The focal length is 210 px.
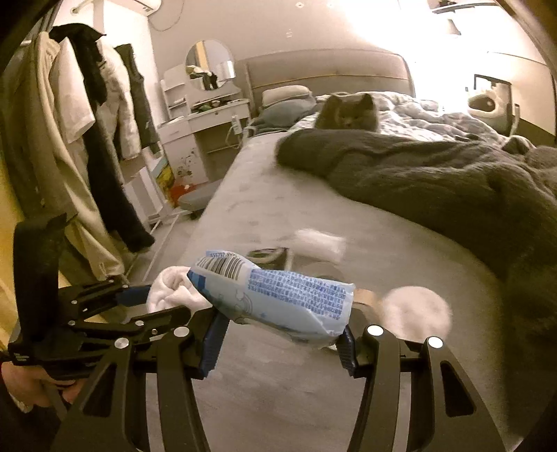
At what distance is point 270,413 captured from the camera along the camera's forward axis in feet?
0.40

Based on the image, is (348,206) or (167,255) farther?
(167,255)

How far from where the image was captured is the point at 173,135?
4.710 feet

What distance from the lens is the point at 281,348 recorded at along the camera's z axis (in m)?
0.17

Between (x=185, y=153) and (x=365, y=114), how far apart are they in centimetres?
155.5

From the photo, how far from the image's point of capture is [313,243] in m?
0.24

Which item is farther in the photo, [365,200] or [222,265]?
[365,200]

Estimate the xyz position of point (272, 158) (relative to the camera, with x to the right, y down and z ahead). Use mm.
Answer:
(-18, -243, 656)

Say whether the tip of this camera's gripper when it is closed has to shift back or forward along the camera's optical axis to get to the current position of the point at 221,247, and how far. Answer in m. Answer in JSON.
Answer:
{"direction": "forward", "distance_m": 0.191}

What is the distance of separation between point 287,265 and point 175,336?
174 millimetres

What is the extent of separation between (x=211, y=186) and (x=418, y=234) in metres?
1.47

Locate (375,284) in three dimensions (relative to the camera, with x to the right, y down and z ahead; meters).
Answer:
(0.104, 0.053, 0.207)

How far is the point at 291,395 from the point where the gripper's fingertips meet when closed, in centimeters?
9.1

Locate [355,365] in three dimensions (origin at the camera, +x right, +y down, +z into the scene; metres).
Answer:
(0.027, 0.047, 0.062)

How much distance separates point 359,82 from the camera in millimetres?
1343

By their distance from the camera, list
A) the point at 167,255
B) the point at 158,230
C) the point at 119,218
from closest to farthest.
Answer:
the point at 119,218 → the point at 167,255 → the point at 158,230

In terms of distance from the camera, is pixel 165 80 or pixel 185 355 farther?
pixel 165 80

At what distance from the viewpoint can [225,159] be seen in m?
1.76

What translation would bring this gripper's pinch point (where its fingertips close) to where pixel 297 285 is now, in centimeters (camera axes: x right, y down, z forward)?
(0.6, -1.7, -4.9)

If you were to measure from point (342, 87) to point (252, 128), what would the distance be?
93.9 cm

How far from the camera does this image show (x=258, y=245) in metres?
0.30

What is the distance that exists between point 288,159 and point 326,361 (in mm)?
456

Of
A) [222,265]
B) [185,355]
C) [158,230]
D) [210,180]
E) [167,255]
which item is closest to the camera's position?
[185,355]

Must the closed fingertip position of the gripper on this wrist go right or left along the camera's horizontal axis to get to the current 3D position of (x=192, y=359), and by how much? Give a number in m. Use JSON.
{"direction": "left", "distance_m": 0.032}

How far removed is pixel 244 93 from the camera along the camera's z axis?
1.46 m

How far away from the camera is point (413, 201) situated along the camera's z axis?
25.4 centimetres

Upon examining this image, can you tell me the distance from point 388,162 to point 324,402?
0.38 meters
